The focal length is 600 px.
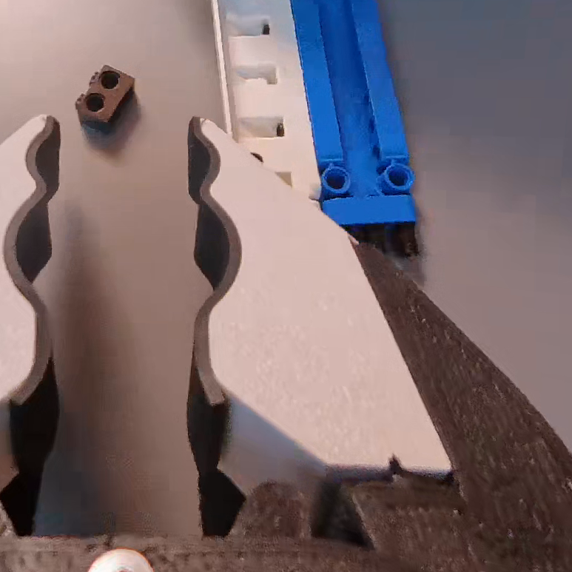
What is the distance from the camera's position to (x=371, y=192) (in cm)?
16.6

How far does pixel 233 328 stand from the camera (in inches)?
3.25

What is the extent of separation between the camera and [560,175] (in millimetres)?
183

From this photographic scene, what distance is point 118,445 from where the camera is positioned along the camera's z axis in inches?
5.69

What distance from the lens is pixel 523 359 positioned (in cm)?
17.1

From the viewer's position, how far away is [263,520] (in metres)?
0.064

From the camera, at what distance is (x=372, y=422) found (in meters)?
0.077

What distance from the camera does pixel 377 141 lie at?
166mm
